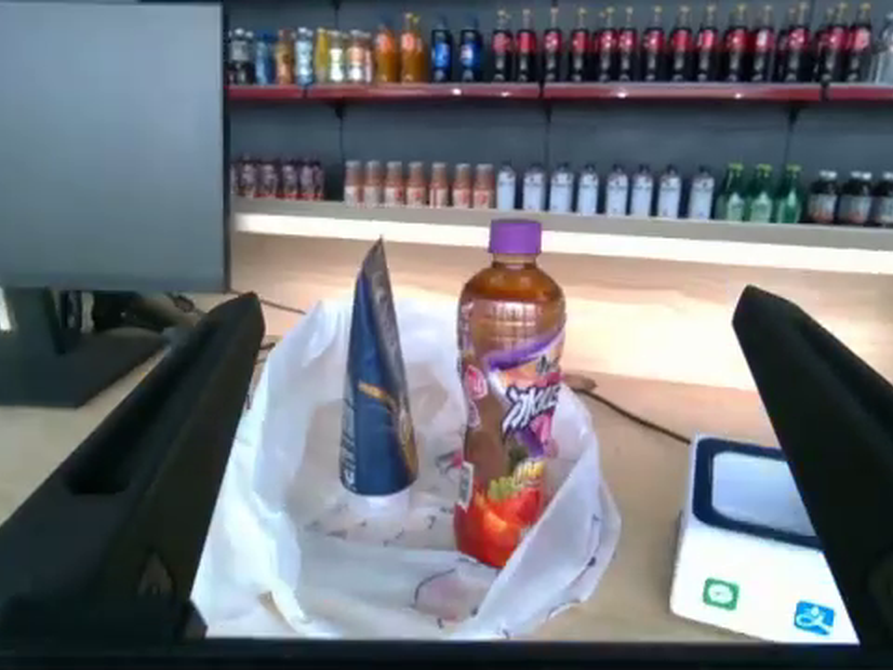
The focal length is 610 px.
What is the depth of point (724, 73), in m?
1.559
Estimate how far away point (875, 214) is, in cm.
166.3
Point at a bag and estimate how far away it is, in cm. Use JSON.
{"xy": [363, 576], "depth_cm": 36.7}
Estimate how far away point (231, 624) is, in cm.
31.7
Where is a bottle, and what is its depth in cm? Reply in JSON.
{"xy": [512, 298], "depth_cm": 33.1}
